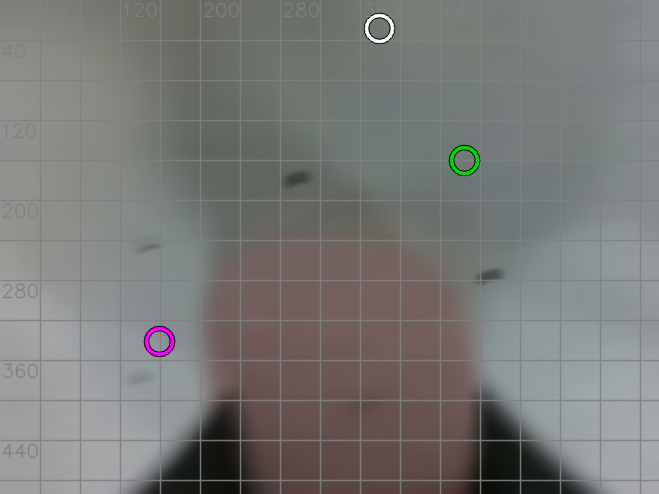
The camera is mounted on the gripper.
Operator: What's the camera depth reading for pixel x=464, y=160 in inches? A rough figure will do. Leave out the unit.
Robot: 4
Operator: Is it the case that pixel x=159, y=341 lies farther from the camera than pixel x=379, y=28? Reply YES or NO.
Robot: YES
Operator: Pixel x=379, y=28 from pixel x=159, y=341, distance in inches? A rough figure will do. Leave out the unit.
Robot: 3
